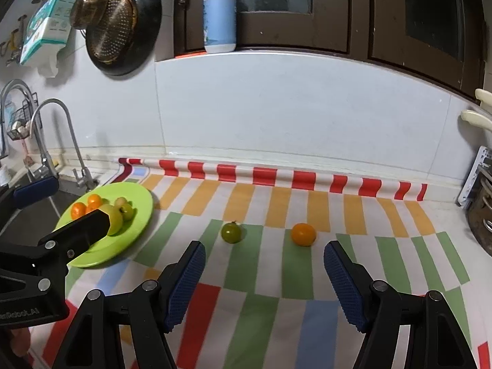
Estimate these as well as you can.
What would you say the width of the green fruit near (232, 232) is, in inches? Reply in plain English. In reality, the green fruit near (232, 232) is 1.3 in wide.
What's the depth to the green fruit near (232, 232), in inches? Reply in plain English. The z-distance from the camera to the green fruit near (232, 232) is 11.0 in.
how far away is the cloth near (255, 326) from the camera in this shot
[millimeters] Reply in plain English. The camera sees the cloth near (255, 326) at a depth of 186 mm.
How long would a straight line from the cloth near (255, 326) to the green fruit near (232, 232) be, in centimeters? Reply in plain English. Between the cloth near (255, 326) and the green fruit near (232, 232), the distance is 13.1 cm.
